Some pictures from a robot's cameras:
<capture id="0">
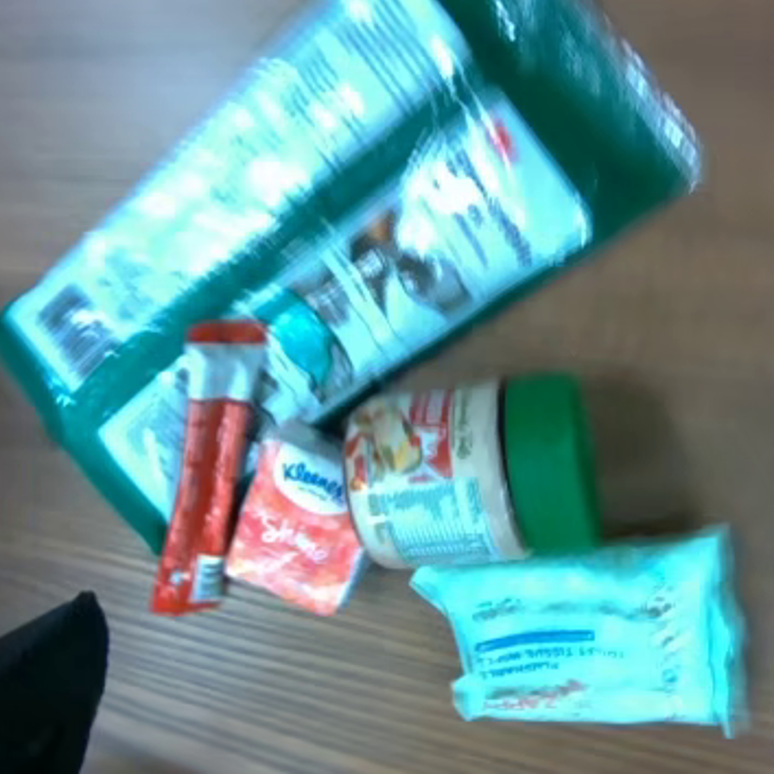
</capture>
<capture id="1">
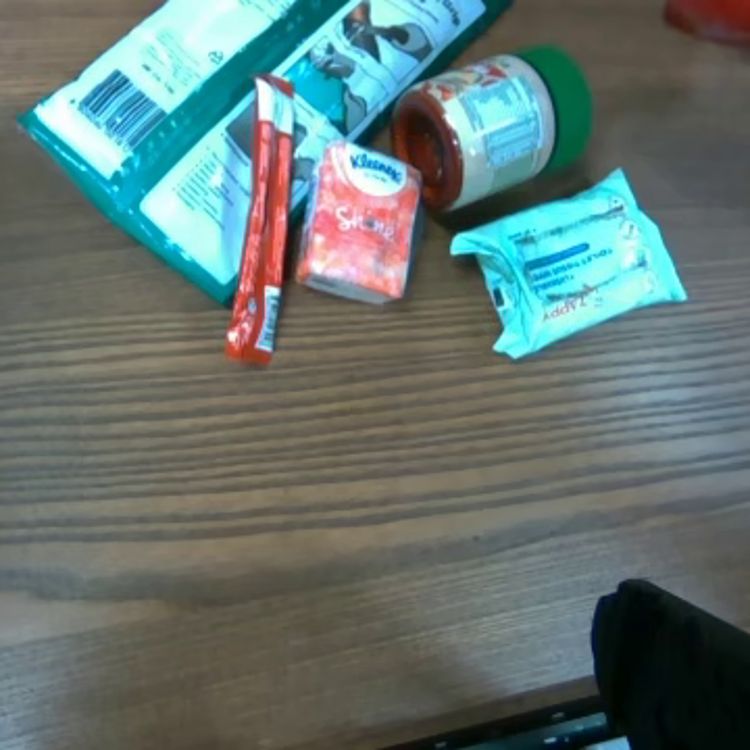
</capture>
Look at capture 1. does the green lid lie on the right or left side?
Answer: Right
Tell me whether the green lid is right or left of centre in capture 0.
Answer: Right
